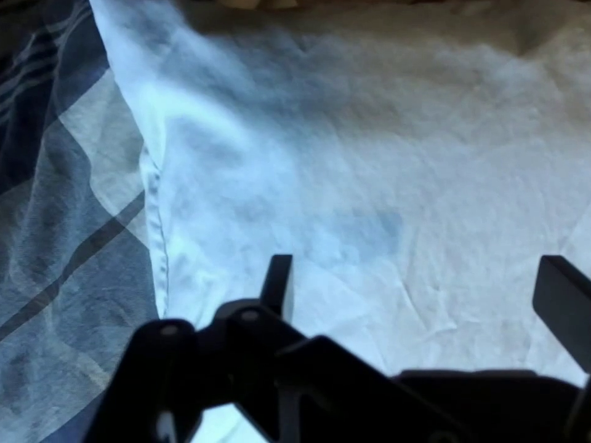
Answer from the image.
### The broad white cloth pillow at 422,184 — depth (cm)?
20.6

### Which one is more in the foreground, point 388,359 or point 425,181?
point 425,181

### Find the distance between point 522,259 and the camera. Give it in cm.
23.5

### From where the camera stands, is point 34,89 or point 547,128 closer?
point 547,128

### what depth is point 42,280 at
Give it in cm.
29.0

### how far away is point 131,192 from the camera in this shot
Give it in cm.
27.2

